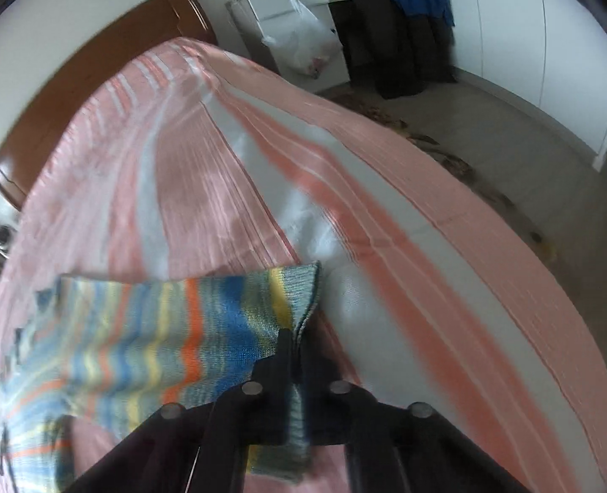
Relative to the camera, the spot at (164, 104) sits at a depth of 567 mm.
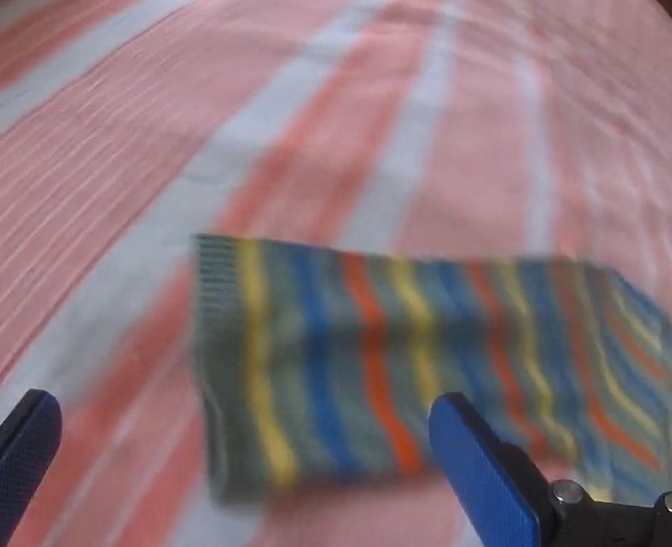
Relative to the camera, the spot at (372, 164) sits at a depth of 239 mm.
